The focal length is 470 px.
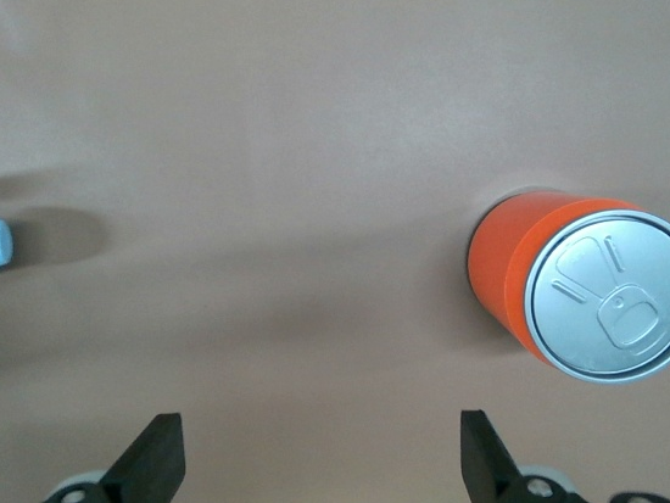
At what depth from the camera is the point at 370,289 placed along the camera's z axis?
63.9 centimetres

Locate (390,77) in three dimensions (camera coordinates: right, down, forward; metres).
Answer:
(0.070, -0.220, 0.590)

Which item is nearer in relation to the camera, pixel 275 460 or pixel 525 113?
pixel 525 113

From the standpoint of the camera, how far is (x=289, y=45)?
1.940ft

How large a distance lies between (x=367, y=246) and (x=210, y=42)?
329mm

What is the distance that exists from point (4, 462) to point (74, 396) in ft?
0.518

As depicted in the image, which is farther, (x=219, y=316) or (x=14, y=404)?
(x=14, y=404)

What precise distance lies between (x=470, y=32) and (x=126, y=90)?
44.5 centimetres

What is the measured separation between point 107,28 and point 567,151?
60.7 cm

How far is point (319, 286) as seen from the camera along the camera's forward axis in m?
0.643

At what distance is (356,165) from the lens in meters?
0.612

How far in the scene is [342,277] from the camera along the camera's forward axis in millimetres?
639

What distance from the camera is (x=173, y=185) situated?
63.2cm

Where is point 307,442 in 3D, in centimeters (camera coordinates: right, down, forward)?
(-3.9, 27.7, 68.5)

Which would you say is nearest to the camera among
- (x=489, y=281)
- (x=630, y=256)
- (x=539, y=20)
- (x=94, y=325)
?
(x=630, y=256)

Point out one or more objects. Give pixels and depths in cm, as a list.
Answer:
- orange can [595, 288]: 41.9 cm

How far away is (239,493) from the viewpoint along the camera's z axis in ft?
2.320

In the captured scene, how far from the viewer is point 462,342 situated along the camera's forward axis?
0.644m
